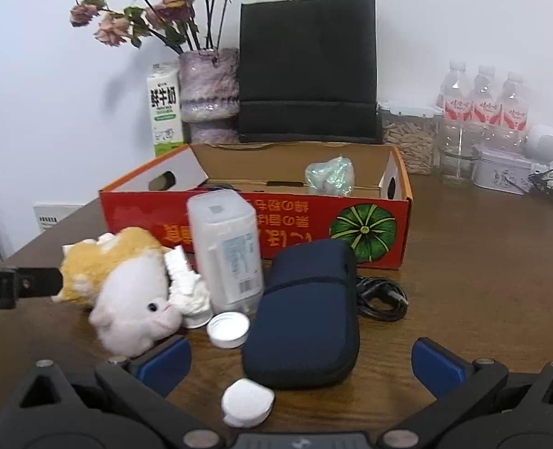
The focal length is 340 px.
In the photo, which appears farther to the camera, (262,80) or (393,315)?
(262,80)

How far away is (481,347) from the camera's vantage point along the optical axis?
0.204 meters

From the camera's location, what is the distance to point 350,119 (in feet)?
1.875

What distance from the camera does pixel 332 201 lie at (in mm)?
285

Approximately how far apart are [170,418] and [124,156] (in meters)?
0.962

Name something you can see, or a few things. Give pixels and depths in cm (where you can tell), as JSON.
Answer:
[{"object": "black cable", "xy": [382, 297]}, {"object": "dark blue pouch", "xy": [307, 313], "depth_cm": 20.4}, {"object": "white disc", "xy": [247, 402], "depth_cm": 16.9}, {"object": "white lid", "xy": [228, 329], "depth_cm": 23.0}, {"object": "translucent plastic container", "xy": [227, 249], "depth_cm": 23.0}]

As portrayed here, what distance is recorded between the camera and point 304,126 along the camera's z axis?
605 millimetres

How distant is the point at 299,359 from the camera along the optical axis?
17.6cm

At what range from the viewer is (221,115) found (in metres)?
0.641

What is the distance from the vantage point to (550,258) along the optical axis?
30.1cm

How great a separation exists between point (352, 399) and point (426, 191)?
1.317 ft

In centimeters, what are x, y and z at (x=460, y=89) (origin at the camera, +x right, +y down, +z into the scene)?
(34.2, -27.0, 54.7)

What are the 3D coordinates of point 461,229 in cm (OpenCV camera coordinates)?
(22.7, 0.2, 37.5)

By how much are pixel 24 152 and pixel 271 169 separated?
1116mm

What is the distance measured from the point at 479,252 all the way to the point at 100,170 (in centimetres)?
100.5

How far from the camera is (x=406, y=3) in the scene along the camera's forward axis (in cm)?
53.8

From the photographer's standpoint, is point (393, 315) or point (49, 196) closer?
point (393, 315)

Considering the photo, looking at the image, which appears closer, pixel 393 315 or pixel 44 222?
pixel 393 315
